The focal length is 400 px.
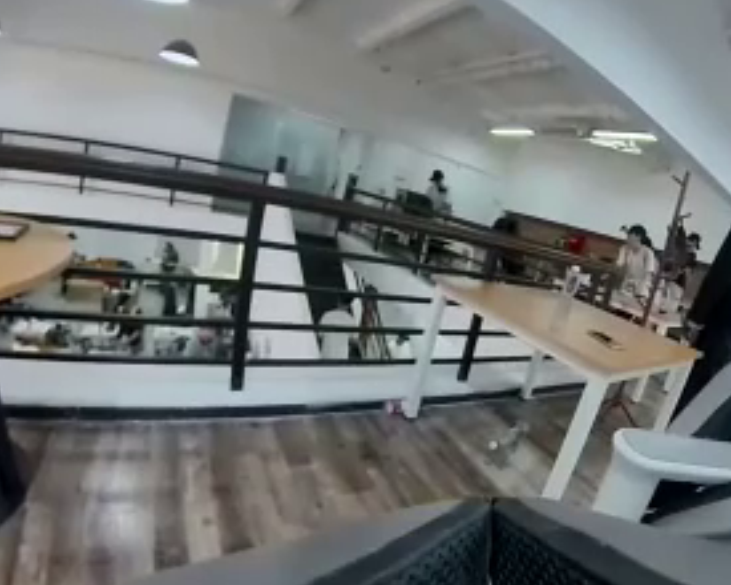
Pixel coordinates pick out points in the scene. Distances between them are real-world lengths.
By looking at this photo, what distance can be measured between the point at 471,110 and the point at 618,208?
3146 mm

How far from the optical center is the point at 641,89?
2.154 meters

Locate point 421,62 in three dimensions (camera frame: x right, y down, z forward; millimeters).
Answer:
(760, -3854, 6217)

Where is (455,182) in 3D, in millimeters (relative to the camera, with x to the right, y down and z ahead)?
(1421, -1830, 6367)

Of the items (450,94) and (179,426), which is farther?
(450,94)

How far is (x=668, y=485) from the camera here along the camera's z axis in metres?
0.133

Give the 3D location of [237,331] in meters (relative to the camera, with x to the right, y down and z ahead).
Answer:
(-0.547, 0.161, 1.760)

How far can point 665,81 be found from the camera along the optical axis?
2258mm

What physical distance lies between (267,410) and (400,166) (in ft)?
18.684

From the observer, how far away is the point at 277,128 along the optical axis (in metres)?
6.982

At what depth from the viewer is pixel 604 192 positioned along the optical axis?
5.063 metres

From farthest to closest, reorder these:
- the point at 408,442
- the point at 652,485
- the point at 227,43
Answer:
the point at 227,43 → the point at 408,442 → the point at 652,485

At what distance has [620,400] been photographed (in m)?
2.261

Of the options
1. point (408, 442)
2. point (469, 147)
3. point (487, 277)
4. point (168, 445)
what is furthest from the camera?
point (469, 147)

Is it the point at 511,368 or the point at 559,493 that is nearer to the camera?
the point at 559,493

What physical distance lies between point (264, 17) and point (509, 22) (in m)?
5.778

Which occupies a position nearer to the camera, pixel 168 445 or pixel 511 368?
pixel 168 445

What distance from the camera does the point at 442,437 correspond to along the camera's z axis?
187.5 cm

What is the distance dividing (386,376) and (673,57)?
3.194m

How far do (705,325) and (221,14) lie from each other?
7472mm

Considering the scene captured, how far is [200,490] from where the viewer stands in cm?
132.8

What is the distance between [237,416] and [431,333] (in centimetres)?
94.7

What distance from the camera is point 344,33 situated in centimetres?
629.8
